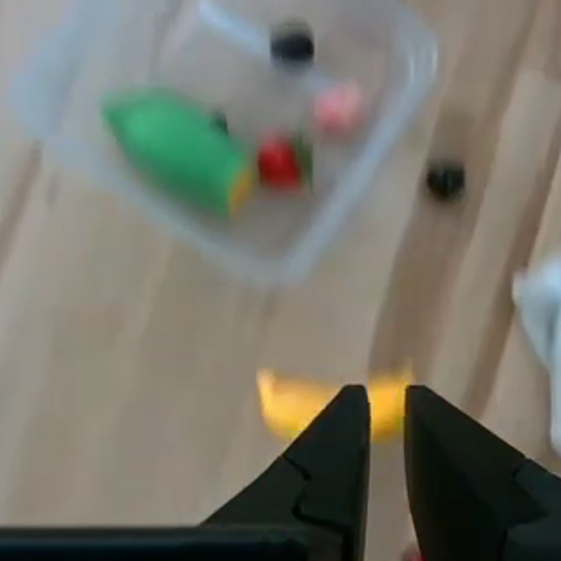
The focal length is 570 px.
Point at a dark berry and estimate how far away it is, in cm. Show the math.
Pixel: (291, 39)
Edge pixels: (270, 43), (314, 43)
Span in pixels = 314 - 270 = 44 px
Physical span: about 2.7 cm
Depth = focal length * physical span / span in pixels = 570 * 2.7 / 44 = 35.0 cm
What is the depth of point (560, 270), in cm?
34.6
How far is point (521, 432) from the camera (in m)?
0.380
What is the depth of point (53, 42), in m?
0.337
